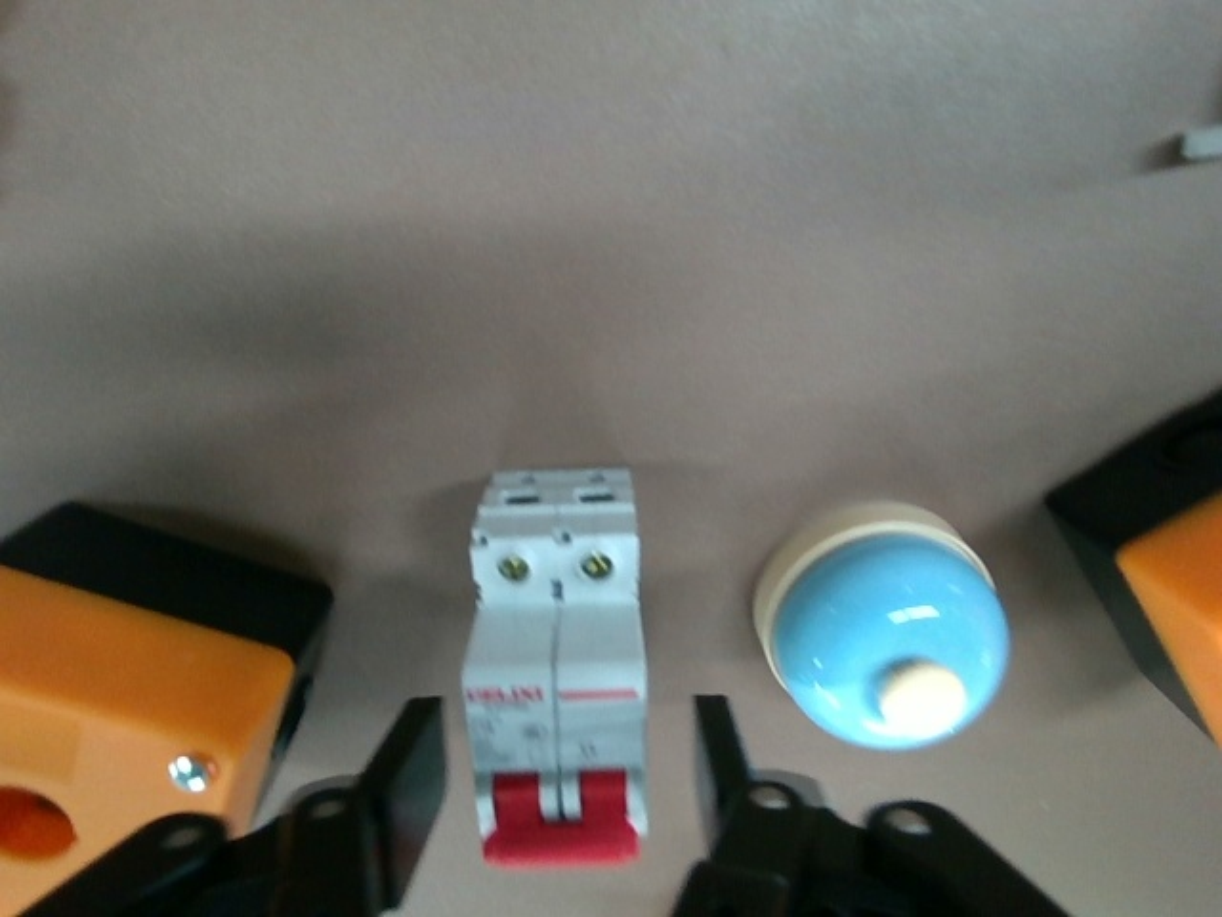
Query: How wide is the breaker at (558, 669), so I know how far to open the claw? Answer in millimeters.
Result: roughly 36 mm
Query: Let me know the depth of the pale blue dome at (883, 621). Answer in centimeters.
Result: Close to 17.2 cm.
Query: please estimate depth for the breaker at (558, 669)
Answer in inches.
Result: About 5.8 in.
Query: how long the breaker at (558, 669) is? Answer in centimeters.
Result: My estimate is 8.9 cm.
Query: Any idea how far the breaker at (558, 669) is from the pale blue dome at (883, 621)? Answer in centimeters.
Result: Just about 7.8 cm.
